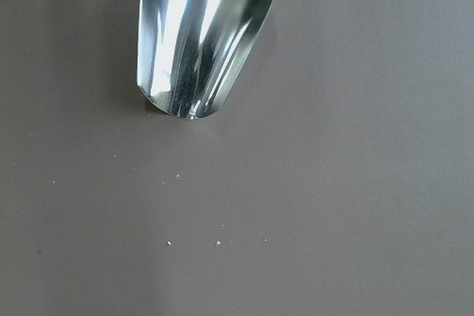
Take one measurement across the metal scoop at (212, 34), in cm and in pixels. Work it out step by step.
Real size ≈ 8.8 cm
Endpoints: (137, 32), (256, 36)
Size in pixels = √((256 - 137)² + (36 - 32)²) = 119 px
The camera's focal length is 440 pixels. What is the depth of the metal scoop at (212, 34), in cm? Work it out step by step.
Depth = focal length × real size / size in pixels = 440 × 8.8 / 119 = 32.5 cm
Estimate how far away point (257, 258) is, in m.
0.350
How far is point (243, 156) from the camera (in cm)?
35.1
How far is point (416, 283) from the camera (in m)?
0.345
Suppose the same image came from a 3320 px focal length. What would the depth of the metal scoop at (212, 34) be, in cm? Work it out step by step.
Depth = focal length × real size / size in pixels = 3320 × 8.8 / 119 = 245.5 cm
